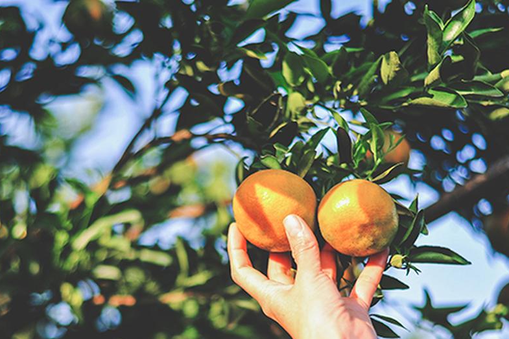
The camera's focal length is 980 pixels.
(1) How far does the camera sit from the ripe orange at (358, 218)?
A: 75.8 cm
B: 145.9 cm
C: 20.5 cm
D: 39.4 cm
Solution: A
(2) Which of these two is further from the camera: the surface at (309, 265), the surface at (350, 81)?
A: the surface at (350, 81)
B: the surface at (309, 265)
Solution: A
(3) Between the ripe orange at (358, 218) and the orange fruit at (272, 207), how far is it?
A: 3.8 cm
B: 6.9 cm
C: 12.7 cm
D: 2.1 cm
Solution: B
(4) What is the distance between the surface at (342, 99) and the surface at (309, 265), measured point to point?
A: 19.3 cm
B: 47.3 cm
C: 30.2 cm
D: 12.4 cm
Solution: A
(5) What depth would a depth sensor at the camera report for the orange fruit at (272, 207)?
A: 126.7 cm
B: 78.0 cm
Solution: B
